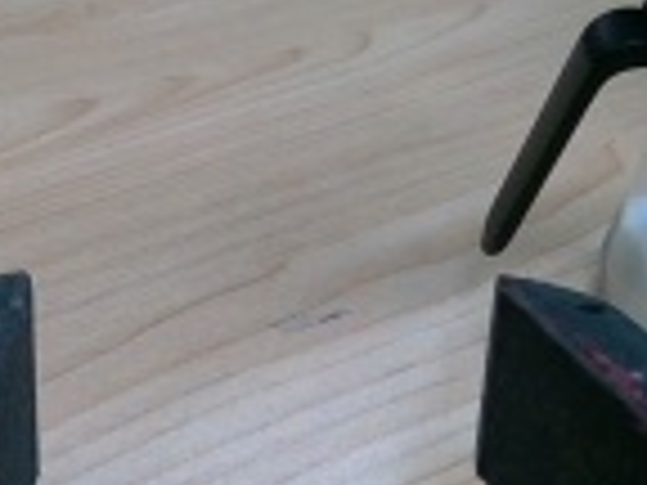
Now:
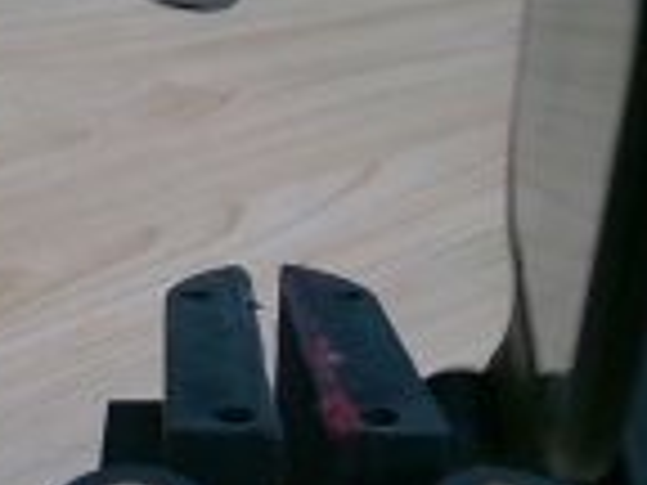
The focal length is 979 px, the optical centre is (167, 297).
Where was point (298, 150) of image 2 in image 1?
out of view
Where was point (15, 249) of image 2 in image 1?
[183, 62]
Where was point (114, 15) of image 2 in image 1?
out of view
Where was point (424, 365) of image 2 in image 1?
hidden
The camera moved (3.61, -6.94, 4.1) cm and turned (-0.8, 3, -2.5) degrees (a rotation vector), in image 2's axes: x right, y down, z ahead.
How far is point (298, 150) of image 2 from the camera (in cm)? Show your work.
In image 1: out of view, so can't triangulate
Estimated depth ≈ 35.4 cm
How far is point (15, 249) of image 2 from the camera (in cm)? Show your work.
In image 1: (183, 62)
Lens distortion: small
With the camera's turn undone = (183, 62) rotated by (0.8, -3, 2.5) degrees = (142, 47)
Disparity in y = 47 − 249 = -202 px
Pixels from centre = 47 − 297 = -250 px
Depth = (focal length × move down − pixels from centre × move ahead) ÷ disparity = (979 × (-6.94) − (-250) × 4.1) ÷ (-202) = (-6794.26 − (-1025)) ÷ (-202) = -5769.26 ÷ (-202) = 28.6 cm
